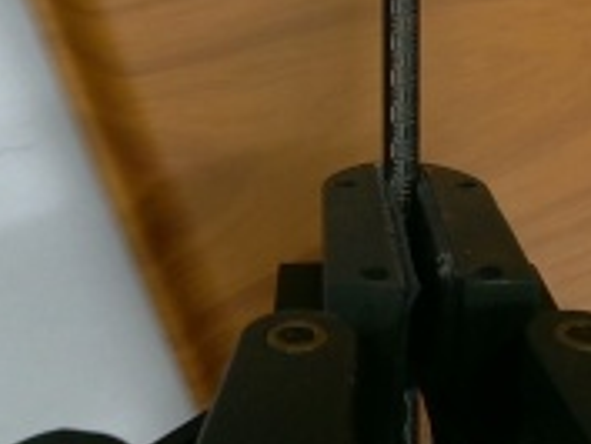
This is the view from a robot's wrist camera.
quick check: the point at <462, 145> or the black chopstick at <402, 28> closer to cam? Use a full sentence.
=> From the camera's viewpoint, the closer of the point at <462, 145> and the black chopstick at <402, 28> is the black chopstick at <402, 28>.
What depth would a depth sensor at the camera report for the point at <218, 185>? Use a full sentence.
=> The distance from the camera to the point at <218, 185> is 0.122 meters.
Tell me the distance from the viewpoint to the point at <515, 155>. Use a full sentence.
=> From where the picture was taken, the point at <515, 155> is about 0.122 meters away.
